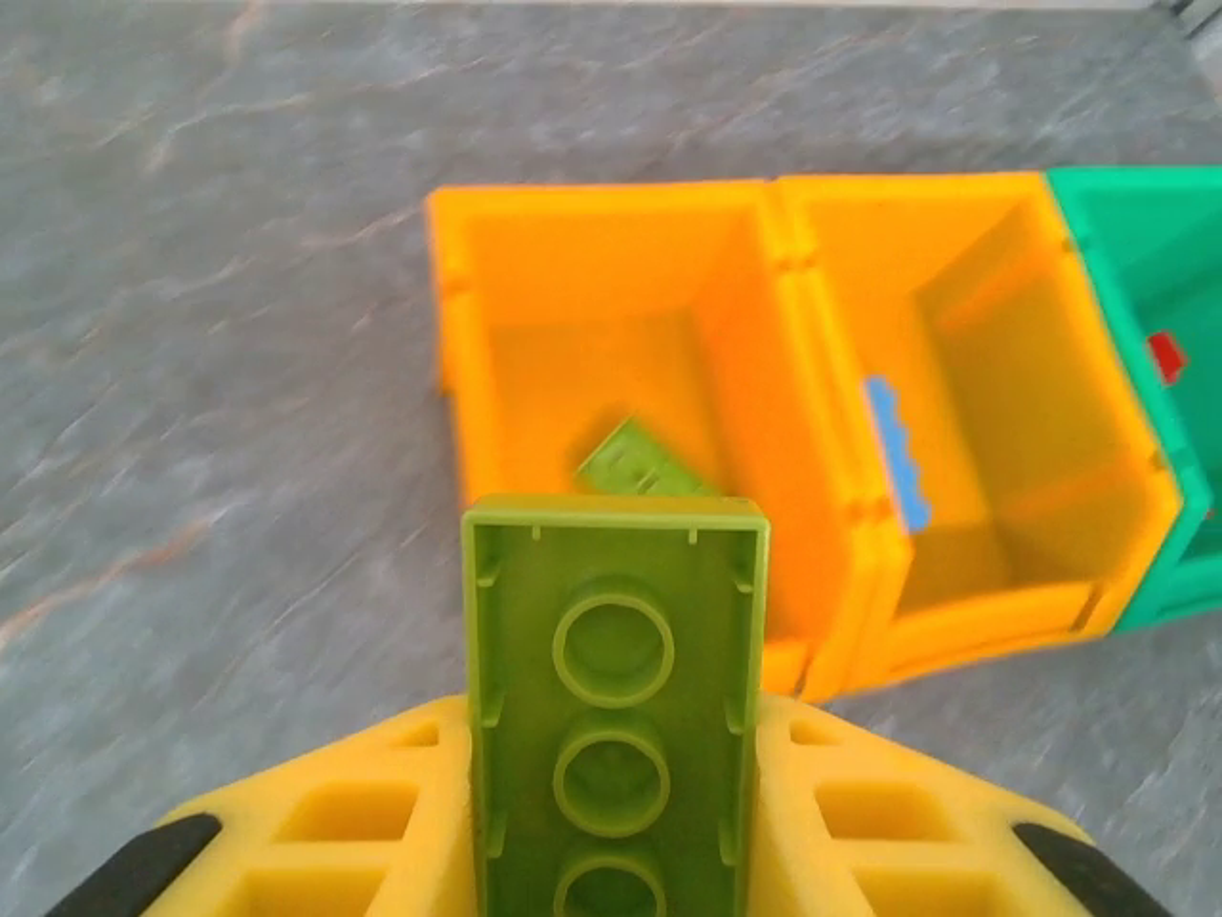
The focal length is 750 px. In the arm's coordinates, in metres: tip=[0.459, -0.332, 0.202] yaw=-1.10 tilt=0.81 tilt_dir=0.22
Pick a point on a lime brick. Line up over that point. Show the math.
Lime brick: at (611, 669)
Going straight down, the gripper lands at: (611, 738)
Offset right in the picture ≈ -0.003 m
Offset up in the picture ≈ 0.007 m
Picture right, in the arm's axes = (cos(yaw), sin(yaw)) = (cos(-1.10), sin(-1.10)) = (0.454, -0.891)
Picture up, in the arm's axes = (-sin(yaw), cos(yaw)) = (0.891, 0.454)
Move = offset right * picture right + offset up * picture up = -0.003 * (0.454, -0.891) + 0.007 * (0.891, 0.454) = (0.005, 0.006) m
Target = tip + move = (0.459, -0.332) + (0.005, 0.006) = (0.464, -0.326) m
Distance to move = sqrt(0.005^2 + 0.006^2) = 0.008 m
Lined up already (within 0.02 m)? 0.008 < 0.02, so yes
